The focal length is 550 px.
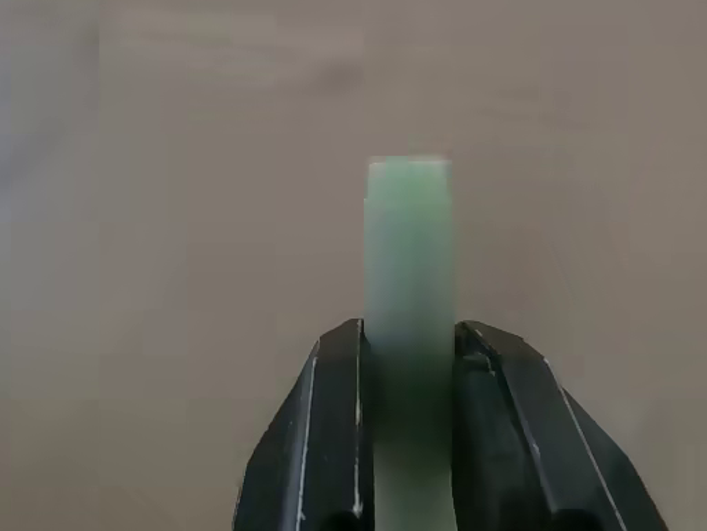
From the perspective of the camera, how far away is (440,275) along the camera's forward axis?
0.08 metres

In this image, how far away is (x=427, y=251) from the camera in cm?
8.5

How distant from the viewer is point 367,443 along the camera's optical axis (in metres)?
0.06

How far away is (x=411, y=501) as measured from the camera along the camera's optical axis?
0.279 ft

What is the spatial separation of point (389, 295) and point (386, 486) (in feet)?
0.10

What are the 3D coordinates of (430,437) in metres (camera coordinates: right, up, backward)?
(0.012, -0.026, -0.082)

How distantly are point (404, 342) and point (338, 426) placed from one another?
2.3cm

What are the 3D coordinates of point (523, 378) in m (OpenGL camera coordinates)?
(0.022, -0.015, -0.069)

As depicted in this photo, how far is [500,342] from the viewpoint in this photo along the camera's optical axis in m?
0.08

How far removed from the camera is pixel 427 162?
88mm

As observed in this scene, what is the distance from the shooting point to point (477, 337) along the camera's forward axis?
0.272 feet

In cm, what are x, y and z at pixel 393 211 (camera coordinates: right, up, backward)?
(0.6, 0.8, -8.6)

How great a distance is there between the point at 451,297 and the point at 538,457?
3.2 centimetres

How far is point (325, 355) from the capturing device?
0.08 meters

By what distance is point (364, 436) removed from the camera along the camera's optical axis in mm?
63

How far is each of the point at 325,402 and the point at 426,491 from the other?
0.095ft
